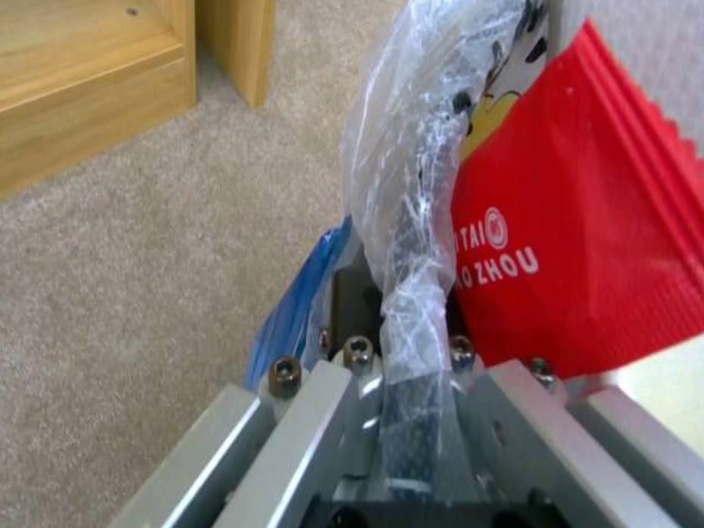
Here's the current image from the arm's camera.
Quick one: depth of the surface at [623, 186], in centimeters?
Somewhere near 7 centimeters.
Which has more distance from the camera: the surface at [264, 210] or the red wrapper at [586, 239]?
I think the surface at [264, 210].
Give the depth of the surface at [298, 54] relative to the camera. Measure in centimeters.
Around 74 centimeters.
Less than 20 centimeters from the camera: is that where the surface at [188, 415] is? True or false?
false
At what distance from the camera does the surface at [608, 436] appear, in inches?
Close to 3 inches.
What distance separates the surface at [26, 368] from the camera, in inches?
Maybe 15 inches.
